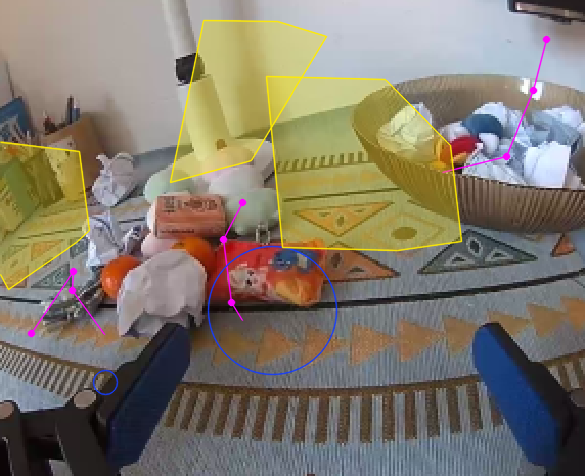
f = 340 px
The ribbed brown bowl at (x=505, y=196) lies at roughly 14.7 cm from the camera.
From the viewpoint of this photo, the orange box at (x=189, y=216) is 25.0 cm away.
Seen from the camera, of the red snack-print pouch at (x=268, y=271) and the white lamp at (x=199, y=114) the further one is the white lamp.
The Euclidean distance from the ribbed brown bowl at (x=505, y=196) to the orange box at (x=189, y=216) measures 21.4 cm.
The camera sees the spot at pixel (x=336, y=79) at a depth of 39.2 cm.
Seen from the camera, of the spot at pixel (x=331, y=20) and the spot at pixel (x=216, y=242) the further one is the spot at pixel (x=331, y=20).
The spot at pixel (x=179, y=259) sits 19.9 cm from the camera.
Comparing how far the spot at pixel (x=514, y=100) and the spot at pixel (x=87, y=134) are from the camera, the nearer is the spot at pixel (x=514, y=100).
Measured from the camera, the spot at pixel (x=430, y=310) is 18.2 cm away.
